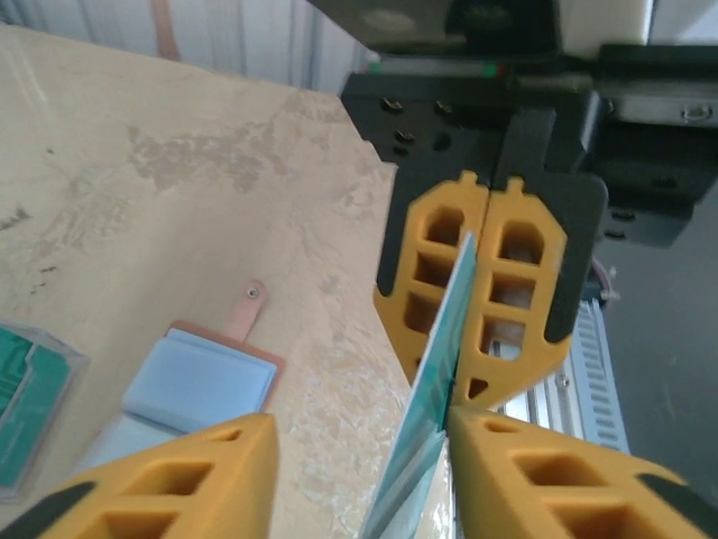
pixel (x=364, y=177) vs the card holder located at (x=208, y=380) farther ... Pixel (x=364, y=177)
pixel (x=417, y=177) or pixel (x=640, y=453) in front ... Pixel (x=417, y=177)
pixel (x=650, y=364) depth estimate ... 43 cm
farther one between pixel (x=160, y=200) and pixel (x=224, y=313) ... Pixel (x=160, y=200)
pixel (x=33, y=316) distance from lens ... 36 cm
